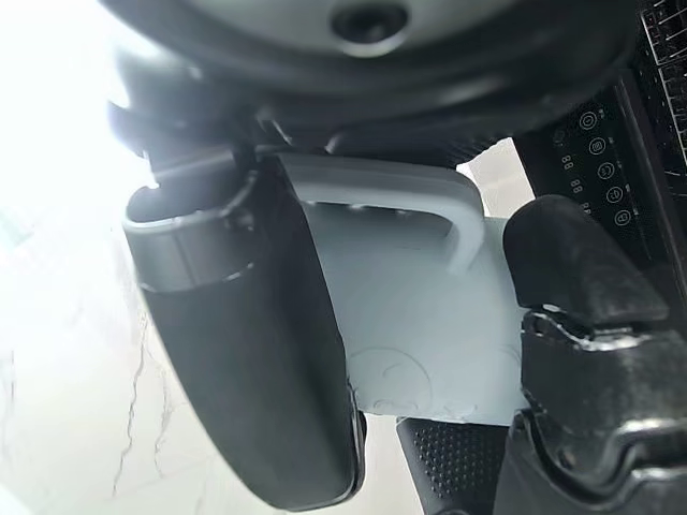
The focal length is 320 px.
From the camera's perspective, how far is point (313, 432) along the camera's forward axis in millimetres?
74

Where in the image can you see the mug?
(412, 333)

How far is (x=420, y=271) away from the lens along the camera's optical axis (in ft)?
0.284

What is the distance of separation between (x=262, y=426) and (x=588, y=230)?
8.9 cm

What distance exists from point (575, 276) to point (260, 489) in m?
0.089

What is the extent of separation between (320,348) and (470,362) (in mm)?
45

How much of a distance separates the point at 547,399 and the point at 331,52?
0.080 metres

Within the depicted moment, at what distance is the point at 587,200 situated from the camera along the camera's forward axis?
32.4 cm

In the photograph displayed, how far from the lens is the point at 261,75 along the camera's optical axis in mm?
45

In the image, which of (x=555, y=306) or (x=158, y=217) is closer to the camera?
(x=158, y=217)

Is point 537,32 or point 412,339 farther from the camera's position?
point 412,339

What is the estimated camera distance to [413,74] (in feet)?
0.149

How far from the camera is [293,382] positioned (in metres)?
0.067

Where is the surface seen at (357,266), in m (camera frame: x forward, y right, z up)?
(0.086, 0.004, 0.000)

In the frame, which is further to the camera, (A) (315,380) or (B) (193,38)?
(A) (315,380)

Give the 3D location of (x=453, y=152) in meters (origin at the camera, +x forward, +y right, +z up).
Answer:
(0.067, 0.023, 0.024)

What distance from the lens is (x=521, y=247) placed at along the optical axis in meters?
0.085

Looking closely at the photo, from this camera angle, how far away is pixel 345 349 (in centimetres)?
9.0
